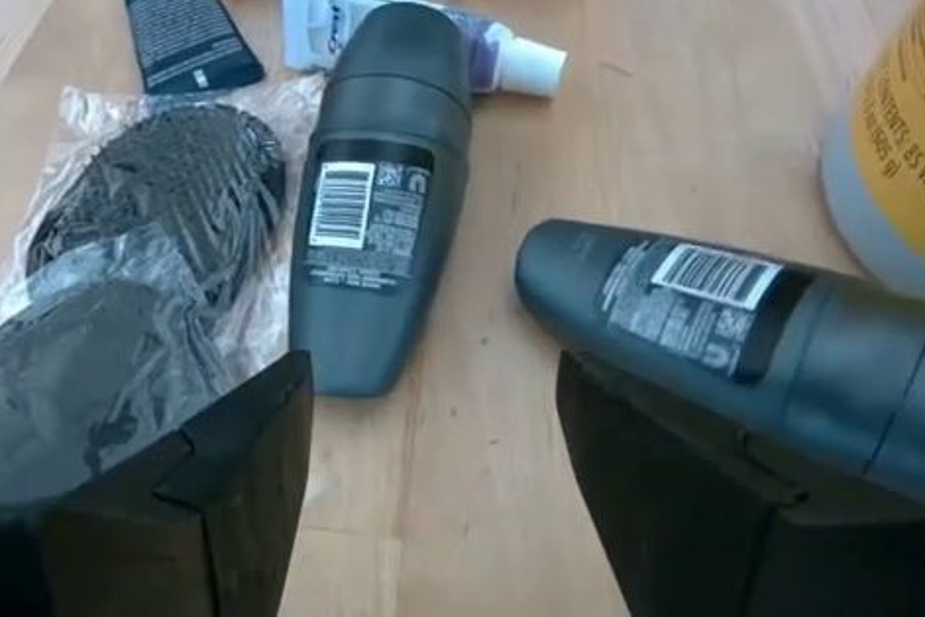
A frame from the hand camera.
Sideways distance, fingertips to the grey bottle seen at x=370, y=246? A rough figure will do.
Left by 1cm.
Moving forward 7cm along where it's aimed, does the hand stay short of the grey bottle seen at x=370, y=246?
No.
